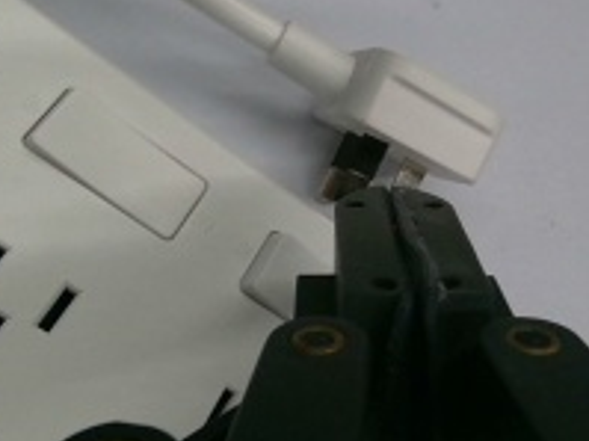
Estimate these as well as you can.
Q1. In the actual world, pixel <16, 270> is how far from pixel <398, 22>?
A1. ~0.124 m

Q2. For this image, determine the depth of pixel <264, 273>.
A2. ~0.117 m

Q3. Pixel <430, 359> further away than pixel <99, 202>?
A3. no

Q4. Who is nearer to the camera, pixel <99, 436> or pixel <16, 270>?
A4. pixel <99, 436>

